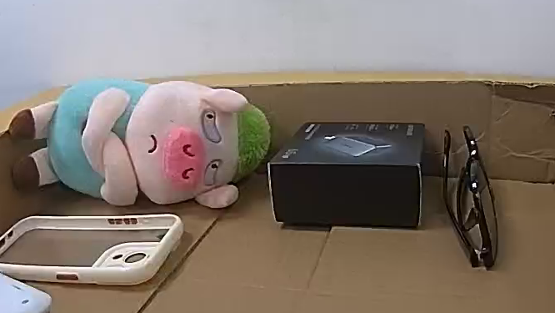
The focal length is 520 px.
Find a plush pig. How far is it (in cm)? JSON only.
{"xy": [167, 140], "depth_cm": 35.3}
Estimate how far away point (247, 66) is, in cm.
90.5
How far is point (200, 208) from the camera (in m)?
0.386
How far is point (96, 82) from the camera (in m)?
0.380
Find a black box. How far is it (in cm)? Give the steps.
Location: (338, 174)
Edges: (268, 172), (421, 175)
Size in pixels = √((421 - 268)² + (175 - 172)²) = 153 px
Real size ≈ 10.1 cm
Depth = focal length · real size / size in pixels = 520 · 10.1 / 153 = 34.3 cm
